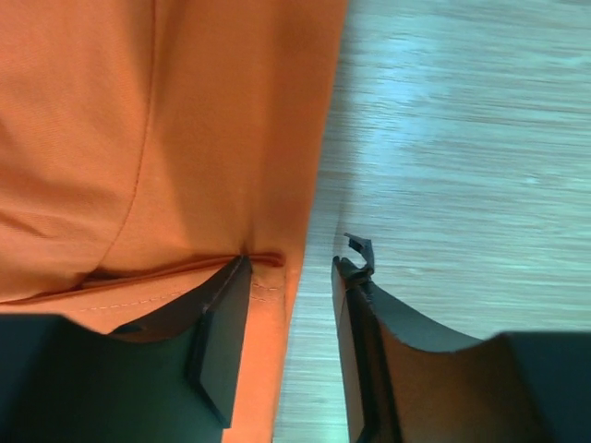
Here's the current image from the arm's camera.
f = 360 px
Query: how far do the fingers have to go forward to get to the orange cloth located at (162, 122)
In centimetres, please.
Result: Approx. 1.6 centimetres.
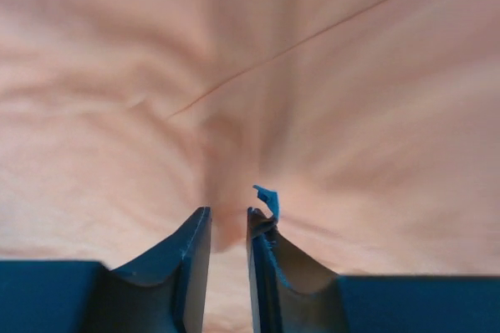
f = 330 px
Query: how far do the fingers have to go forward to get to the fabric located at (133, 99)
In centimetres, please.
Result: Approx. 5.4 centimetres.
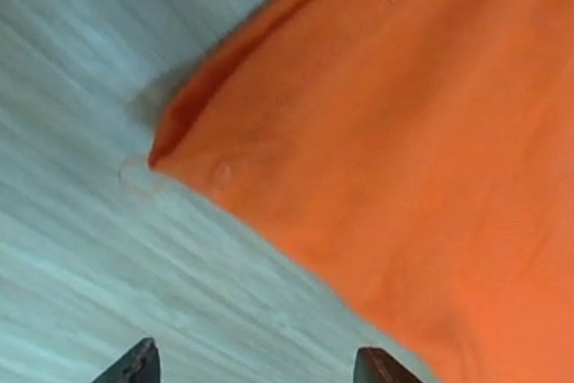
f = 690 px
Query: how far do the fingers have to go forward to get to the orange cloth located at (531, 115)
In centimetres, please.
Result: Approx. 6.9 centimetres.
